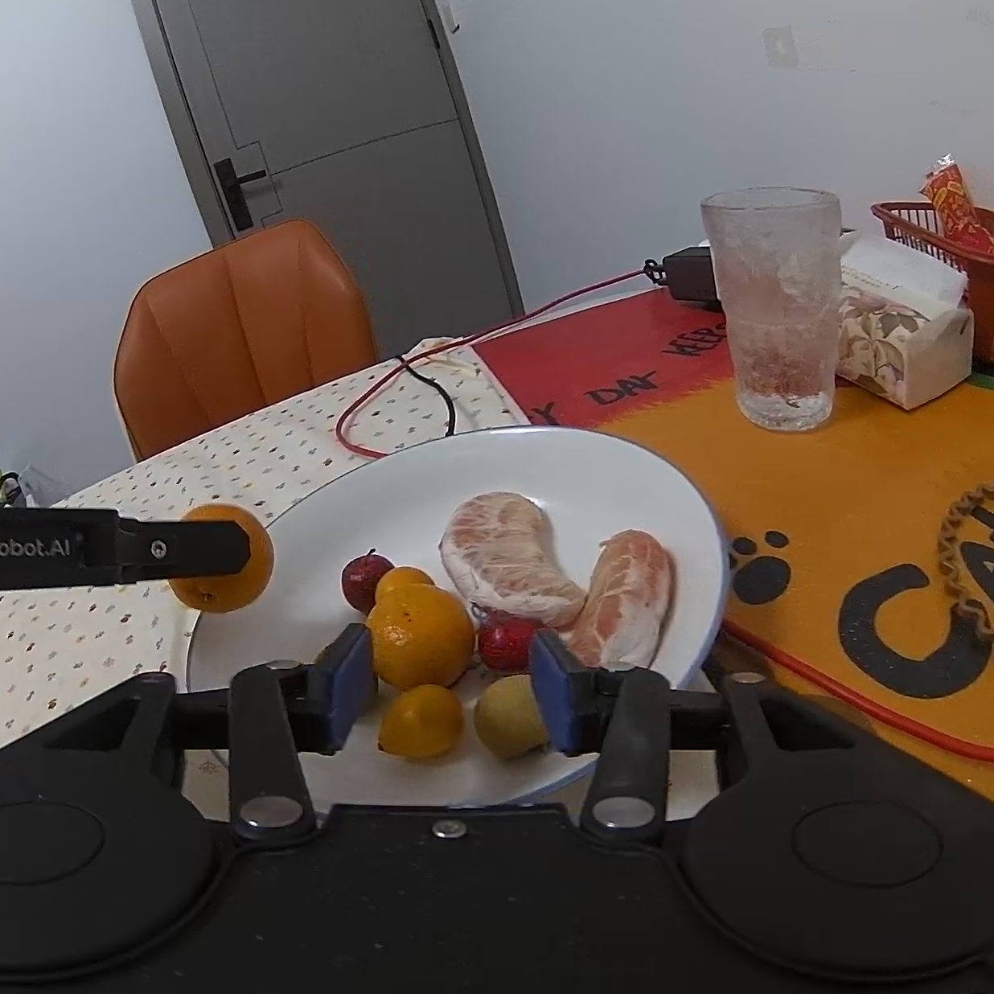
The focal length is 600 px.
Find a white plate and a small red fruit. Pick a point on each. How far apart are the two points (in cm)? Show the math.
White plate: pixel (599, 485), depth ≈ 25.9 cm
Small red fruit: pixel (362, 572), depth ≈ 25.7 cm
Gap in the image plane ≈ 11.0 cm
Depth gap = 25.9 - 25.7 = 0.2 cm
Distance = sqrt(gap in the image plane^2 + depth gap^2) = sqrt(11.0^2 + 0.2^2) = 11.0 cm
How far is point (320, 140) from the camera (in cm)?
158.7
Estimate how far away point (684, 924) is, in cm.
3.9
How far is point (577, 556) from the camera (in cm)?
24.9
